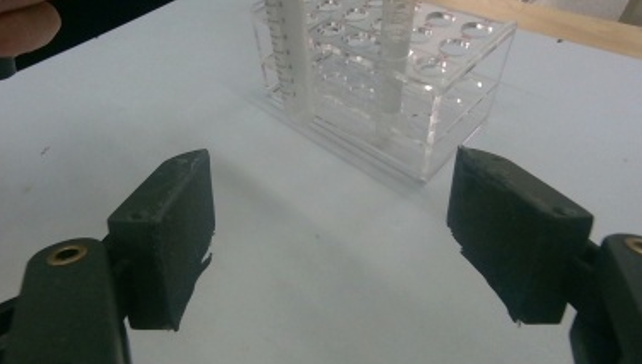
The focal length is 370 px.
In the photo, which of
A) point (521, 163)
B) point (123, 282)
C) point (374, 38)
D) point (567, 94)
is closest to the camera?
point (123, 282)

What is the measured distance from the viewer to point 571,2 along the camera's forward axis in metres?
1.767

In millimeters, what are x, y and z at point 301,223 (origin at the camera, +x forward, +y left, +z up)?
(223, 12, -25)

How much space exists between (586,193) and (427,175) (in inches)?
3.57

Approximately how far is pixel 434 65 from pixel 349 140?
8.5 centimetres

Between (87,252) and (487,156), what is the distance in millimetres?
94

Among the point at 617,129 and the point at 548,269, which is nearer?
the point at 548,269

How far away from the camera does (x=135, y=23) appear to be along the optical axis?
416 millimetres

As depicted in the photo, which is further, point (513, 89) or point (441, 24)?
point (513, 89)

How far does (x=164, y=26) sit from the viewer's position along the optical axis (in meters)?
0.404

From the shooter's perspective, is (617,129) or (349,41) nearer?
(349,41)

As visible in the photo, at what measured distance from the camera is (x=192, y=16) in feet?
1.367

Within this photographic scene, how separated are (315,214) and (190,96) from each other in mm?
169

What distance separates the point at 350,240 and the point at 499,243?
13.1 cm

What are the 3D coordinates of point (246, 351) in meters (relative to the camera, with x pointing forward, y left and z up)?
(0.177, 0.036, -0.081)

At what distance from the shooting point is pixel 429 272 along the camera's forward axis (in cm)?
19.7

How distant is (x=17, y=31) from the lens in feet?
0.437

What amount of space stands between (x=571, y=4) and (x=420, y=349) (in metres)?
2.140

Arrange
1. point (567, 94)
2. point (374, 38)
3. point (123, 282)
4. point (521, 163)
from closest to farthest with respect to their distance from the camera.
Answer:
point (123, 282)
point (374, 38)
point (521, 163)
point (567, 94)

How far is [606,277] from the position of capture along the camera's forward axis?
2.57 inches

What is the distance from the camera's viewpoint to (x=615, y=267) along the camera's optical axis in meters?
0.064

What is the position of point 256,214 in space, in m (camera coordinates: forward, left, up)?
(0.229, 0.040, -0.020)

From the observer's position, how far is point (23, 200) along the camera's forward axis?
0.817ft
